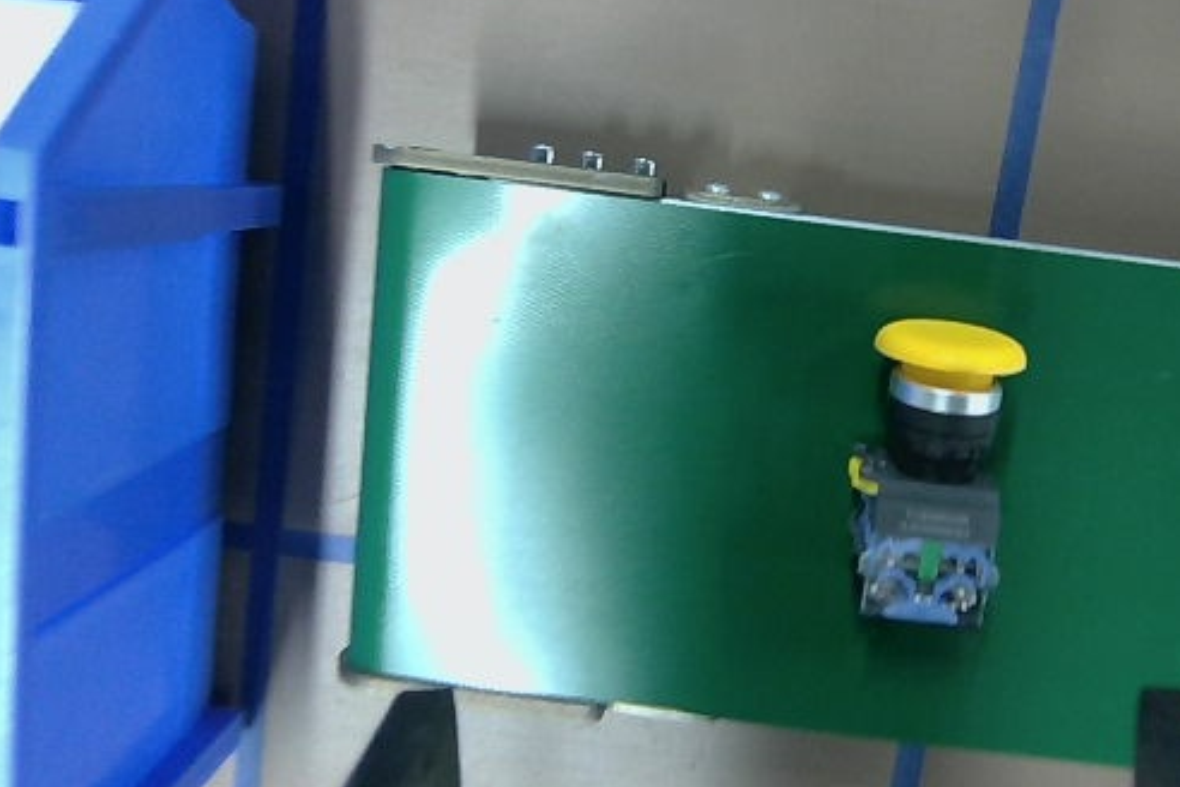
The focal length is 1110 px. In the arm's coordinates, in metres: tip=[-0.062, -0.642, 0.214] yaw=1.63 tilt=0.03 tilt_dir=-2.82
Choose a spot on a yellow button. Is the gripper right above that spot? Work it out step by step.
Yellow button: at (941, 353)
Where the gripper would land: (773, 465)
Error right in the picture ≈ 0.045 m
Error up in the picture ≈ 0.033 m
Picture right, in the arm's axes = (cos(yaw), sin(yaw)) = (cos(1.63), sin(1.63)) = (-0.059, 0.998)
Picture up, in the arm's axes = (-sin(yaw), cos(yaw)) = (-0.998, -0.059)
Move = error right · picture right + error up · picture up = 0.045 · (-0.059, 0.998) + 0.033 · (-0.998, -0.059) = (-0.036, 0.043) m
Goal = tip + move = (-0.062, -0.642) + (-0.036, 0.043) = (-0.098, -0.599) m
Length of the move = √((-0.036)² + 0.043²) = 0.056 m
Lined up (within 0.02 m)? 0.056 ≥ 0.02, so no
